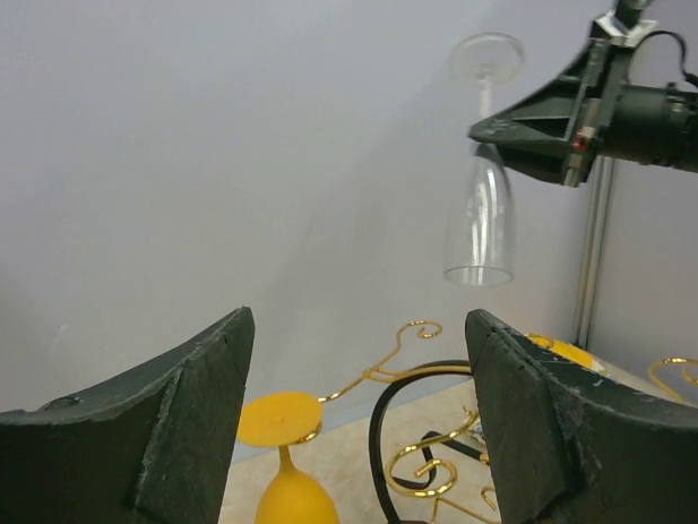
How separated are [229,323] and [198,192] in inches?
18.86

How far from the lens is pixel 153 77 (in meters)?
0.513

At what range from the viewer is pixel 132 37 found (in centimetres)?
49.4

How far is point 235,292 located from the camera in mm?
630

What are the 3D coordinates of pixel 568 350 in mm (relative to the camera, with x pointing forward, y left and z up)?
(802, -404, -163)

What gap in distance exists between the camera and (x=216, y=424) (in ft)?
0.372

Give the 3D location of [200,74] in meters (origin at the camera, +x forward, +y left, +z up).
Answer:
(0.533, 0.179, 0.226)

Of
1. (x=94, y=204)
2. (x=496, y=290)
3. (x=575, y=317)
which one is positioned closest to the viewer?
(x=94, y=204)

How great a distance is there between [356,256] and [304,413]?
36.2 cm

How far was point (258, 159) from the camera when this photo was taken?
0.592 metres

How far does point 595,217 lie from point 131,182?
0.849 metres

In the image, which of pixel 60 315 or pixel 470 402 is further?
pixel 470 402

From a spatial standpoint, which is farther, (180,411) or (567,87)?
(567,87)

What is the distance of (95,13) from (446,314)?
2.203ft

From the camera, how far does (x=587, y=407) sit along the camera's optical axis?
0.228ft

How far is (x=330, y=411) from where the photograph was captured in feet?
2.460

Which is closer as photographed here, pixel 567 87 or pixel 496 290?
pixel 567 87

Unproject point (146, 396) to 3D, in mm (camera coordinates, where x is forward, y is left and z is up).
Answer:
(79, 36, -24)

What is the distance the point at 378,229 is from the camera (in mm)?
702

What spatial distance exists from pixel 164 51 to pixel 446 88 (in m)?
0.408

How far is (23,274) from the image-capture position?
1.677ft

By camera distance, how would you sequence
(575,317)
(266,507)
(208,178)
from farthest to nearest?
(575,317)
(208,178)
(266,507)

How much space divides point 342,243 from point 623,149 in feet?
1.381
